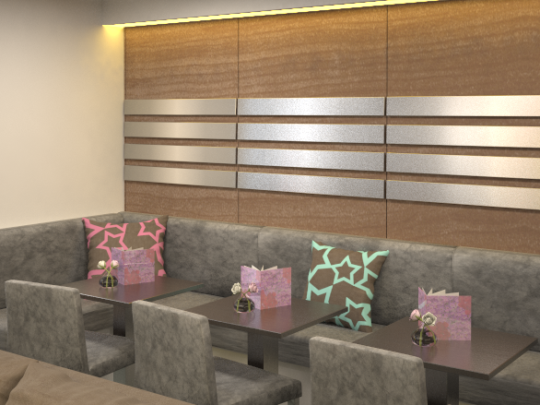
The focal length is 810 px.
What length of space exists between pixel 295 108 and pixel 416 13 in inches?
31.9

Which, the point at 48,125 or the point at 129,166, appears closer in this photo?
the point at 48,125

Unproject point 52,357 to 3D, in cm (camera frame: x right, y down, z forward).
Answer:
(-88, 62, 333)

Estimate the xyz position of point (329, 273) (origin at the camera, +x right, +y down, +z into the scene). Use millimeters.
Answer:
(278, 331, 3917)

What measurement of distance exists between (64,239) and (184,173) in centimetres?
78

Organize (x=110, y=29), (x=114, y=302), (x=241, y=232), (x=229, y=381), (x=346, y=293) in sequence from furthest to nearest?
(x=110, y=29)
(x=241, y=232)
(x=346, y=293)
(x=114, y=302)
(x=229, y=381)

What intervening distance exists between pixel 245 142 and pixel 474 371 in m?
2.18

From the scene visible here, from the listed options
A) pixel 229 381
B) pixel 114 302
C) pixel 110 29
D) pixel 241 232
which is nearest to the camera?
pixel 229 381

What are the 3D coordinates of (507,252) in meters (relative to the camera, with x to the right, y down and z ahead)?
(1.02, 0.21, 3.62)

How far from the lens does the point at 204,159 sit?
465 cm

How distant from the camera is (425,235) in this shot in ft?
13.0

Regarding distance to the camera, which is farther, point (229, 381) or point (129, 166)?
point (129, 166)

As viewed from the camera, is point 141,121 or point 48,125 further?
point 141,121

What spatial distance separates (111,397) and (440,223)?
204 cm

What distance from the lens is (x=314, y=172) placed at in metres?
4.27

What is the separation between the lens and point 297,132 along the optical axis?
429cm

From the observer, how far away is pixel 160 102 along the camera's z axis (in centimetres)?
480

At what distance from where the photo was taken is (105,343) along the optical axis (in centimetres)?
356

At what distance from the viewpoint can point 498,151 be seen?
3.72 meters

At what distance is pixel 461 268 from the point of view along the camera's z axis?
145 inches

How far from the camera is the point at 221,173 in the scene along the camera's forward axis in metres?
4.59

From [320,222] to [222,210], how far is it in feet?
2.09

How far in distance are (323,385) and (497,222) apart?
1.51m
